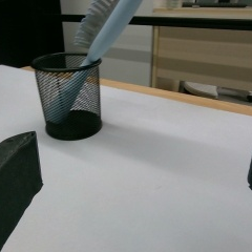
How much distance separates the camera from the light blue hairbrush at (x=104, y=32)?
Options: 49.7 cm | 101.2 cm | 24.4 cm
24.4 cm
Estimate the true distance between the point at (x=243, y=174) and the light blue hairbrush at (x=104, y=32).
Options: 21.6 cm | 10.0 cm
21.6 cm
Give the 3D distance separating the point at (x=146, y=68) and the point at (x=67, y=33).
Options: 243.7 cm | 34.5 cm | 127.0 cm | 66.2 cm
66.2 cm
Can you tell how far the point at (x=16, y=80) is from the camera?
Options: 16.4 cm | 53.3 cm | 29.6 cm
53.3 cm
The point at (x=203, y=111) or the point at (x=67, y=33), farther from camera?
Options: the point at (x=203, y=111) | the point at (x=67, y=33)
the point at (x=67, y=33)
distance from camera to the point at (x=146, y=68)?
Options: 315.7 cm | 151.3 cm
151.3 cm
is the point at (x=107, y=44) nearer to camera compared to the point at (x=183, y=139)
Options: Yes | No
Yes
